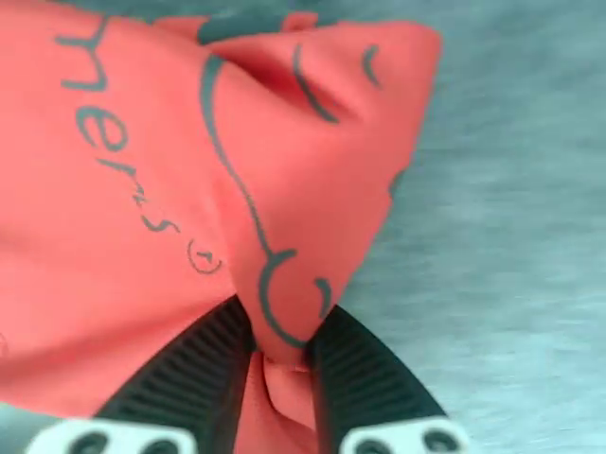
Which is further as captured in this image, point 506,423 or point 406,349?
point 506,423

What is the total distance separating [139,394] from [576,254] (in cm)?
15.0

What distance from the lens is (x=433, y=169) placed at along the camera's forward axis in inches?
5.60

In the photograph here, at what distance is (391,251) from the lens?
0.532 ft

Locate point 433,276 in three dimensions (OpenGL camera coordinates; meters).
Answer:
(0.047, -0.019, -0.167)

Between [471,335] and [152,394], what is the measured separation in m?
0.14

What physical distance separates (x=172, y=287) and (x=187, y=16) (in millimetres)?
88

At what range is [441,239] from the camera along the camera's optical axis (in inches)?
6.19

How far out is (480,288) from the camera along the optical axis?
168 millimetres

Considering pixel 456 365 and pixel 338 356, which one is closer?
pixel 338 356

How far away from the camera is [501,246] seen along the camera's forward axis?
6.15 inches

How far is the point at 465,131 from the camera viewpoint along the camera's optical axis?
0.13 m

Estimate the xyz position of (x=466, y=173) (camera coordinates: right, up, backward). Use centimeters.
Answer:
(5.1, 1.8, -14.2)

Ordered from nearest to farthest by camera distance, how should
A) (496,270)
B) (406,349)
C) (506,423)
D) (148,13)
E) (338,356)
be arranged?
(338,356) → (148,13) → (496,270) → (406,349) → (506,423)

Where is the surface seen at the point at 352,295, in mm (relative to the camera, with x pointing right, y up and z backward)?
(17, -28, -176)

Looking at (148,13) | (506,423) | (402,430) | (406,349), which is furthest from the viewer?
(506,423)

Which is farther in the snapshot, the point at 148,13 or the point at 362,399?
the point at 148,13

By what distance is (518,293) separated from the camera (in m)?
0.17

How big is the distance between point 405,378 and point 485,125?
83 millimetres

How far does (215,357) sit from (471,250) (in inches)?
4.07

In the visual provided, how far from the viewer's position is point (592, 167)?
0.449ft

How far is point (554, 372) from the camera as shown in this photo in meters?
0.19
